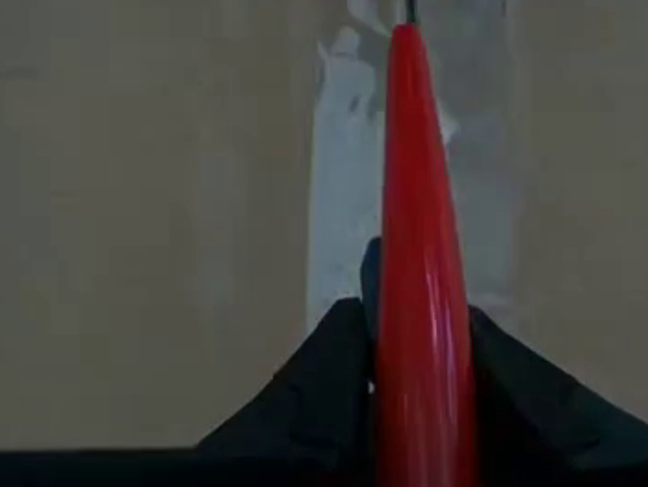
In this picture, how far from the camera is pixel [548, 51]?
A: 8.1 cm
B: 16.6 cm
C: 34.1 cm
C
Looking at this photo, what's the depth of pixel [86, 307]?
A: 17.1 cm
B: 33.6 cm
B
does the camera sit more than 14 cm from pixel [257, 78]
A: Yes
B: No
A
